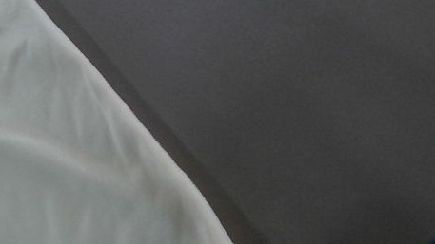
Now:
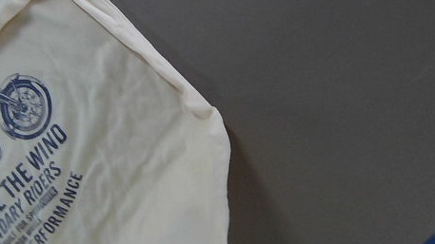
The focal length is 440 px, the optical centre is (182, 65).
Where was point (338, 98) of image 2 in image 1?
[241, 23]
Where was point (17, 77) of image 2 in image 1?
out of view
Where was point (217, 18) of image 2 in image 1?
out of view
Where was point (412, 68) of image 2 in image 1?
out of view
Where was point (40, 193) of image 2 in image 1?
out of view
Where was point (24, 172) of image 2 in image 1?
out of view
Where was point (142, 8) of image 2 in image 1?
out of view
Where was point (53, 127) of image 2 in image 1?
out of view
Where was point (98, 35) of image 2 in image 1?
out of view
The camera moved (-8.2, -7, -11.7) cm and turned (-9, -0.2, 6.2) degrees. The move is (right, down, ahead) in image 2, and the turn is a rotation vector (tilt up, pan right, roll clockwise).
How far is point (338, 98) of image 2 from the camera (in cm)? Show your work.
Same point in image 1: (241, 23)
Lens distortion: small
Without the rotation = (241, 23) rotated by (9, 0.2, -6.2) degrees = (235, -55)
Disparity in y = -55 − 98 = -153 px
Pixels from centre = -55 − 65 = -120 px
Depth = (focal length × move down − pixels from centre × move ahead) ÷ disparity = (440 × (-7) − (-120) × (-11.7)) ÷ (-153) = (-3080 − 1404) ÷ (-153) = -4484 ÷ (-153) = 29.3 cm
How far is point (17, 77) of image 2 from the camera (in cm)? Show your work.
Same point in image 1: out of view, so can't triangulate
Depth by eye ≈ 36.0 cm
